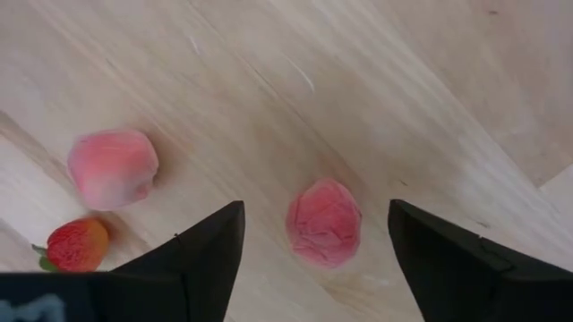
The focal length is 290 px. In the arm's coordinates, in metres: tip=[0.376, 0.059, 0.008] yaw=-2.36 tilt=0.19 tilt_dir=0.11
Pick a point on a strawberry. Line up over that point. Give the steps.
Strawberry: at (77, 243)
Going straight down, the gripper lands at: (316, 212)
Error right in the image ≈ -0.102 m
Error up in the image ≈ -0.020 m
Image right, in the arm's axes = (cos(yaw), sin(yaw)) = (cos(-2.36), sin(-2.36)) = (-0.710, -0.704)
Image up, in the arm's axes = (-sin(yaw), cos(yaw)) = (0.704, -0.710)
Move = error right × image right + error up × image up = -0.102 × (-0.710, -0.704) + (-0.020) × (0.704, -0.710) = (0.058, 0.086) m
Target = tip + move = (0.376, 0.059) + (0.058, 0.086) = (0.434, 0.145) m
Length of the move = √(0.058² + 0.086²) = 0.104 m
Lined up already (within 0.02 m)? 0.104 ≥ 0.02, so no
